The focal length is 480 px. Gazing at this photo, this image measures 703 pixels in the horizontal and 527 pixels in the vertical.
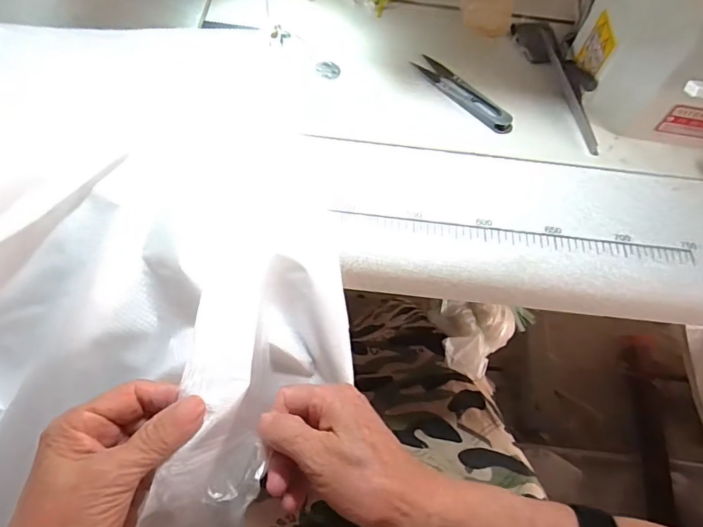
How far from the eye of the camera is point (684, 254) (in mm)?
331

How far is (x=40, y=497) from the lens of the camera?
21.9 centimetres

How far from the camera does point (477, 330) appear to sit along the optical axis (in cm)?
49.2

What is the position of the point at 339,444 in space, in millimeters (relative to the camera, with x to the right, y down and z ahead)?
(-7, 100, 264)

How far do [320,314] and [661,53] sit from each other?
0.289 m

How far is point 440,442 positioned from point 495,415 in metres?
0.067

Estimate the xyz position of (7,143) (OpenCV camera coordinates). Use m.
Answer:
(-0.192, -0.067, 0.268)

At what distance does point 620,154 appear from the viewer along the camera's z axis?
0.372m

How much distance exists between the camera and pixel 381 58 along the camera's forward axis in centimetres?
40.3

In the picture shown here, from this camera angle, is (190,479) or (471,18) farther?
(471,18)

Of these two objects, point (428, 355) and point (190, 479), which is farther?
point (428, 355)

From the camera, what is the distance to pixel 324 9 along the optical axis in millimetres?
422

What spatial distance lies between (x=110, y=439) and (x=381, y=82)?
316mm

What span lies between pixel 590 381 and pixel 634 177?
78.1 cm

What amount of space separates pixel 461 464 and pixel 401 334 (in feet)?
0.537

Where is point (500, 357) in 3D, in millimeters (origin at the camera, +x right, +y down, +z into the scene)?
(300, 189, 961)

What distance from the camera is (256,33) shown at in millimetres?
387

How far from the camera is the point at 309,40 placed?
40.5 cm

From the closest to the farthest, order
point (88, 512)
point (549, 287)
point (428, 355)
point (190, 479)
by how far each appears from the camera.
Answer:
point (88, 512), point (190, 479), point (549, 287), point (428, 355)

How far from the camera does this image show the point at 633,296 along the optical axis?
326 millimetres

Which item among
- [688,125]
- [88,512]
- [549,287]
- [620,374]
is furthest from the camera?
[620,374]

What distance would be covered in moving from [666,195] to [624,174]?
34mm

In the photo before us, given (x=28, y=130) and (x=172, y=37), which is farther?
(x=172, y=37)
